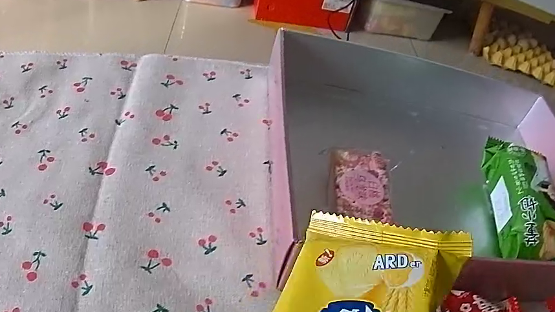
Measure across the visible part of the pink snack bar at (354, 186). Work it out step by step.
Actual size ≈ 3.5 cm
Edge pixels: (332, 189), (389, 184)
Size in the image = √((389 - 332)² + (189 - 184)²) = 57 px
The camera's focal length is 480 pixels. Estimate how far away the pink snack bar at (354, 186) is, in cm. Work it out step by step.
Distance from the camera = focal length × actual size / size in the image = 480 × 3.5 / 57 = 29.5 cm
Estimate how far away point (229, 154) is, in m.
0.308
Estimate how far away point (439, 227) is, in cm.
32.3
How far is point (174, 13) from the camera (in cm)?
98.1
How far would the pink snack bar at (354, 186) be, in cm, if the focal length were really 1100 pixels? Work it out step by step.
Distance from the camera = focal length × actual size / size in the image = 1100 × 3.5 / 57 = 67.5 cm
